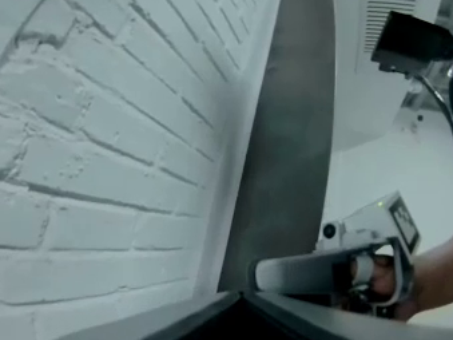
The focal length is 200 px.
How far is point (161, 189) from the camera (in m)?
0.313
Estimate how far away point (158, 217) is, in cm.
31.6
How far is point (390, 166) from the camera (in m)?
2.991
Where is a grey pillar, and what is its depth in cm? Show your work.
Location: (285, 122)
Opposite edges: (253, 124), (331, 141)
Size in the image = √((331 − 253)² + (141 − 124)²) = 80 px
Actual size ≈ 20.4 cm
Distance = focal length × actual size / size in the image = 200 × 20.4 / 80 = 51.0 cm
